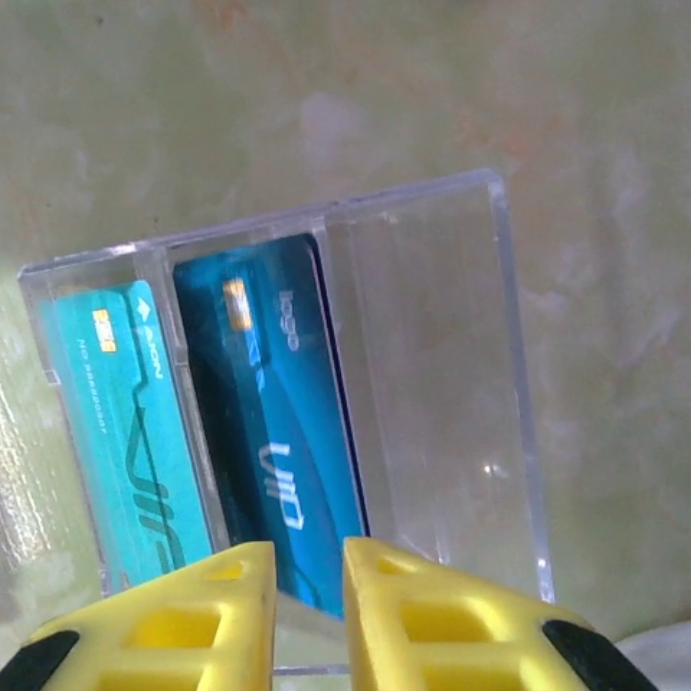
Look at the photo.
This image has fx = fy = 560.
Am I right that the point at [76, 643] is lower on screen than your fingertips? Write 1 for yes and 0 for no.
1
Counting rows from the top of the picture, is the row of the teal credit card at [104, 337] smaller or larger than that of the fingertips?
smaller
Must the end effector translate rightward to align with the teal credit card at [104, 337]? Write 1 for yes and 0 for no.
0
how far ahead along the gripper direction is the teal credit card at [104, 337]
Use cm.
6.0 cm
